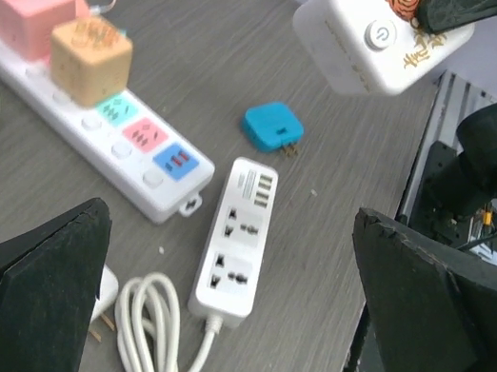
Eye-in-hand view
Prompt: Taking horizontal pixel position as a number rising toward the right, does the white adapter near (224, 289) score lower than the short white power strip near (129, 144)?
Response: no

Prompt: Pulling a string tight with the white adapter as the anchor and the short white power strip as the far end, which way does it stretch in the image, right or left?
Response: left

